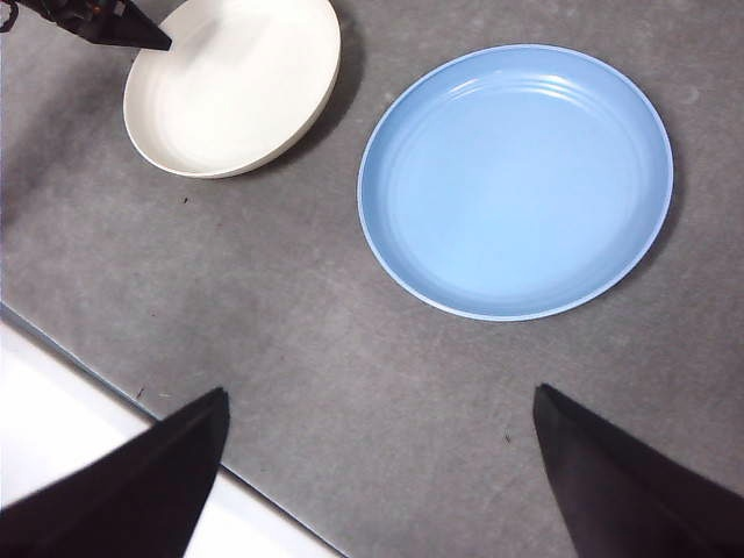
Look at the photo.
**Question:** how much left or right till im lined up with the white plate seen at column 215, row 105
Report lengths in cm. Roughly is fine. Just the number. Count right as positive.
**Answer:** -14

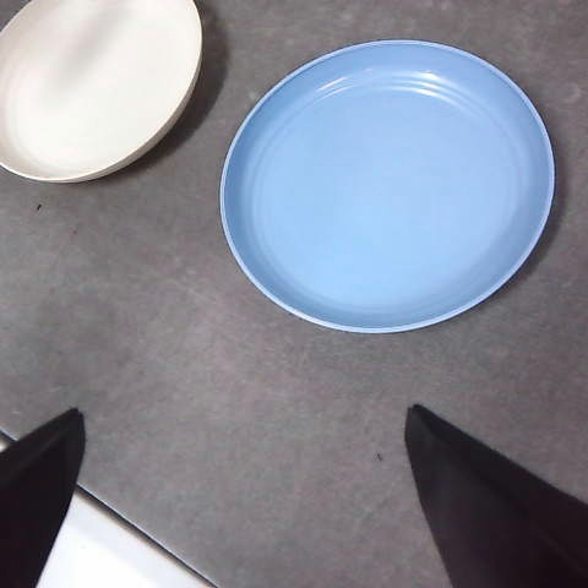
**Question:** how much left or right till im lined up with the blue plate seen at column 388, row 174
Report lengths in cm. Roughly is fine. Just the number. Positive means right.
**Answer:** 9

